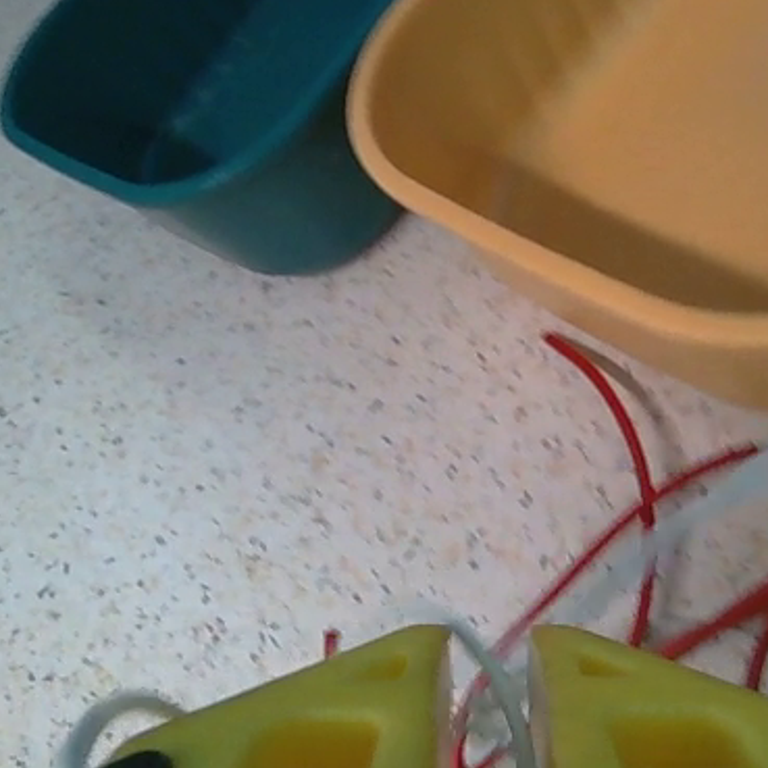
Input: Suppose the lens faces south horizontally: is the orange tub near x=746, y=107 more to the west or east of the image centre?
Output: West.
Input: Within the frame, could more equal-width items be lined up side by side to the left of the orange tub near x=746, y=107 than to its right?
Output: Yes.
